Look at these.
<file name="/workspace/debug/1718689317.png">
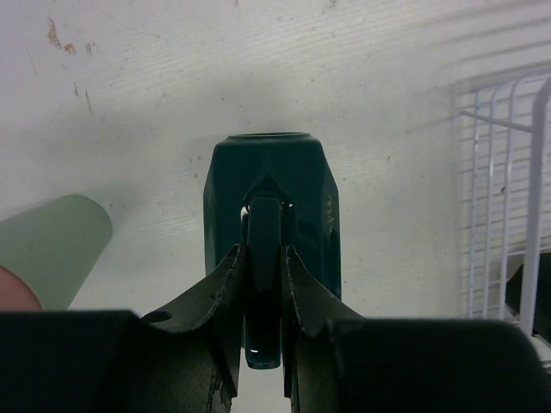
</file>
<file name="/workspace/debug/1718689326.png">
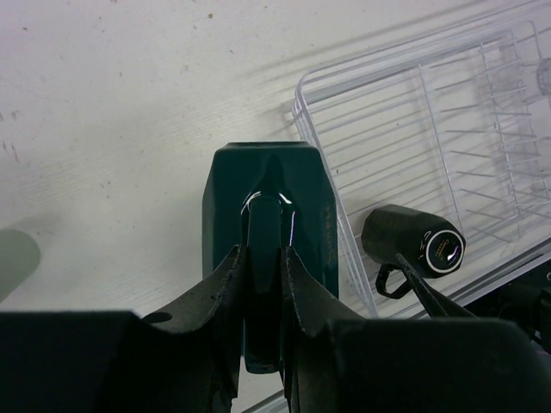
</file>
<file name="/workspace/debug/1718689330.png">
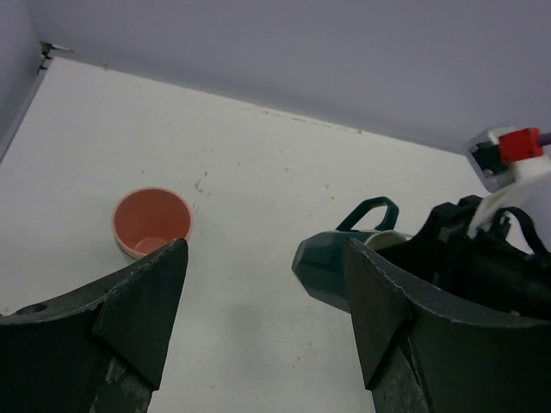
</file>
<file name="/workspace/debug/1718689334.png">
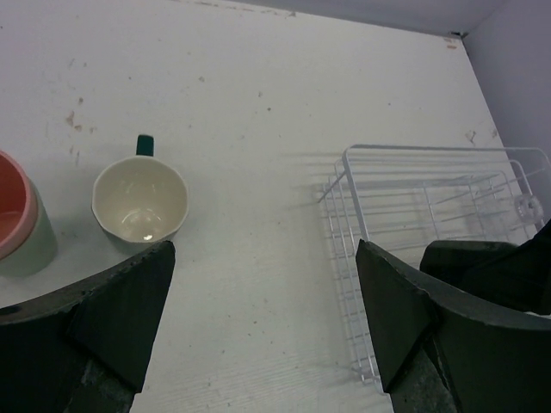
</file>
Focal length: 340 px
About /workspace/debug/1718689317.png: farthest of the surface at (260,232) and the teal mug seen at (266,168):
the teal mug seen at (266,168)
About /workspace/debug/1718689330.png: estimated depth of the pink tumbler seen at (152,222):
18.0in
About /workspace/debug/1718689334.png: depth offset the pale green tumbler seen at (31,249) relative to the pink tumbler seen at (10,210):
-2.2in
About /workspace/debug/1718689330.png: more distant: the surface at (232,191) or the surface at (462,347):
the surface at (232,191)
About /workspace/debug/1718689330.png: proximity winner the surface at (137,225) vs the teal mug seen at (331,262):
the teal mug seen at (331,262)
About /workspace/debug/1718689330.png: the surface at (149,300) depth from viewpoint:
4.3in
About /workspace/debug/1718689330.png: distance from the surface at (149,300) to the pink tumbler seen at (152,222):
14.6in
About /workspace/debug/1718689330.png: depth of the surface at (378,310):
4.1in
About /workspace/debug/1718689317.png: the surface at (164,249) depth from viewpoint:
12.9in
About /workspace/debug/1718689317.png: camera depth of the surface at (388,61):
10.8in
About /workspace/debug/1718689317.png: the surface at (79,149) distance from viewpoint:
11.3in
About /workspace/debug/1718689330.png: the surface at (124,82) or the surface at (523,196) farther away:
the surface at (124,82)
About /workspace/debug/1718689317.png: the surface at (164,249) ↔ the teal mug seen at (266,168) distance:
7.7in
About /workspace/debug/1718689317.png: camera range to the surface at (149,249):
12.9in
